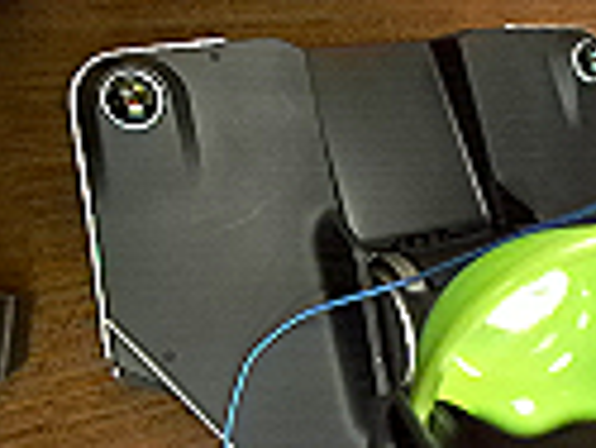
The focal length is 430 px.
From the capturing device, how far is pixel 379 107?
1.668ft

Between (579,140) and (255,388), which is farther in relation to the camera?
(579,140)

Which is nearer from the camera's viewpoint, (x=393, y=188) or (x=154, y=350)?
(x=154, y=350)

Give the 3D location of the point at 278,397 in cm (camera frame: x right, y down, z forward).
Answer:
(-1.6, 15.5, 38.8)

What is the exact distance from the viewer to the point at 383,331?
14.17 inches

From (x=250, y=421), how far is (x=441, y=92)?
16.76 inches

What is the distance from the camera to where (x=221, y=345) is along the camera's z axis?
39.0 cm

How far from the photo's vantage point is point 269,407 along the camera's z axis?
0.386 m

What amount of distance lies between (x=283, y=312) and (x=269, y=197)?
0.110 meters

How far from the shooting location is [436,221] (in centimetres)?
48.5

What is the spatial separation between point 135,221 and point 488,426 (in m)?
0.358

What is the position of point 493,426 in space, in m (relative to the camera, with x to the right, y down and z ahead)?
(0.052, 0.054, 0.112)

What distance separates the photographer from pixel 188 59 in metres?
0.433

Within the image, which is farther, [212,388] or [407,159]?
[407,159]

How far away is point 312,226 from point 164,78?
19.9cm

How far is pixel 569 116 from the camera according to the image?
0.515 metres

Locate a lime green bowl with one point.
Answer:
(579, 336)

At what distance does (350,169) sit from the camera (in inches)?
18.95
